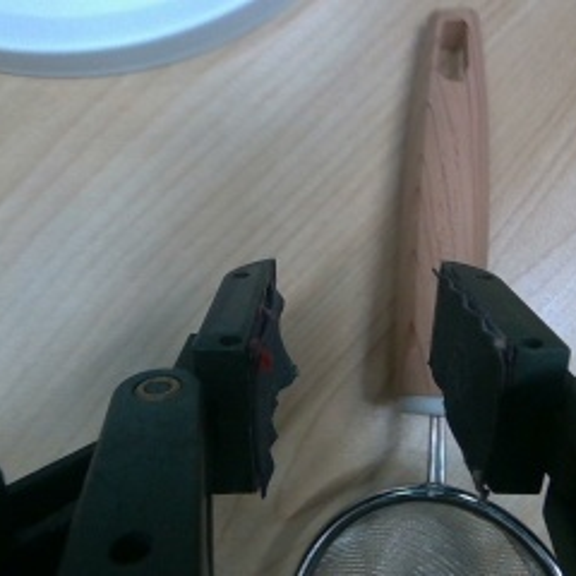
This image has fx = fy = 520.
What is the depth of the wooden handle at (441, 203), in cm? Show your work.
Actual span: about 2.3 cm
Edges: (403, 202), (487, 205)
Apparent span = sqrt((487 - 403)^2 + (205 - 202)^2) = 84 px
Distance = focal length * actual span / apparent span = 520 * 2.3 / 84 = 14.2 cm
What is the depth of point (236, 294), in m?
0.09
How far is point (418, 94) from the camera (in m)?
0.16
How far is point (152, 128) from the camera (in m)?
0.16
